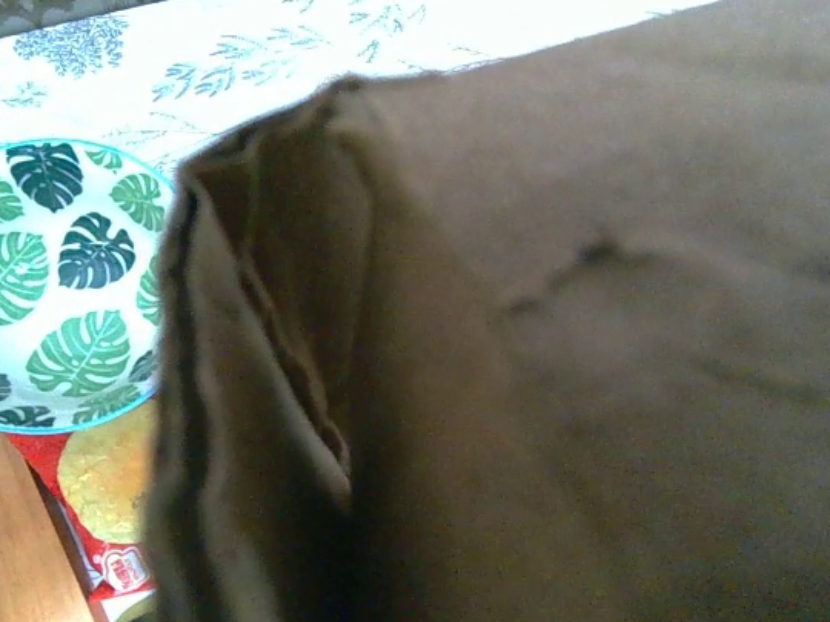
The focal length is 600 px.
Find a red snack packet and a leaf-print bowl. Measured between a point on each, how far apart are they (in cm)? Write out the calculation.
Red snack packet: pixel (120, 565), depth ≈ 24.4 cm
Leaf-print bowl: pixel (20, 307), depth ≈ 27.3 cm
Offset across the image ≈ 12.1 cm
Depth offset = 27.3 - 24.4 = 2.9 cm
Total distance = sqrt(offset across the image^2 + depth offset^2) = sqrt(12.1^2 + 2.9^2) = 12.4 cm
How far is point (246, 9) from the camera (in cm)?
34.1
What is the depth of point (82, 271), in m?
0.283
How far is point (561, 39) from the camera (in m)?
0.370
